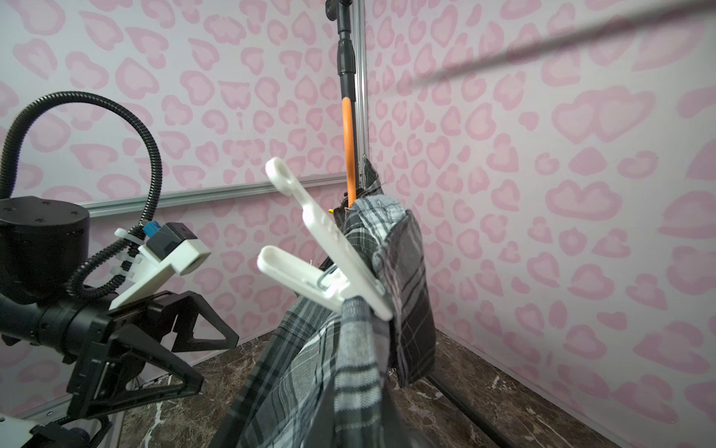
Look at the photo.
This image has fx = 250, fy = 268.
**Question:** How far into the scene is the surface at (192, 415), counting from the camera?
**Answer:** 50.9 centimeters.

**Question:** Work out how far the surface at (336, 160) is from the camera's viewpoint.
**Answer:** 84.5 centimeters.

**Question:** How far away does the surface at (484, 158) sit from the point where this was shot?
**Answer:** 55.9 centimeters.

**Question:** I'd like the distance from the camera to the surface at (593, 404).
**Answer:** 46.6 centimeters.

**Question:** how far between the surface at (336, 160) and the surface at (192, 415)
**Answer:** 70.9 centimeters.

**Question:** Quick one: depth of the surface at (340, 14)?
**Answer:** 41.8 centimeters.

